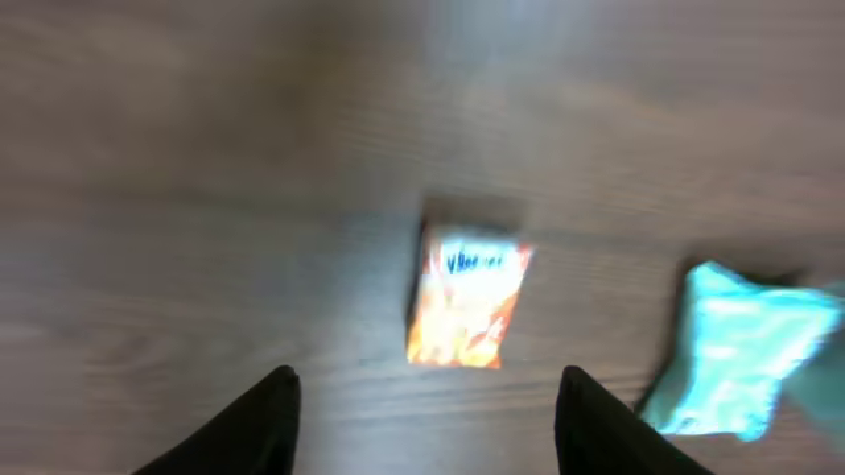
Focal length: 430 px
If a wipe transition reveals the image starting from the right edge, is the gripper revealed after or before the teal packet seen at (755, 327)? after
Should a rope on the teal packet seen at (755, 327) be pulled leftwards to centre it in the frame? yes
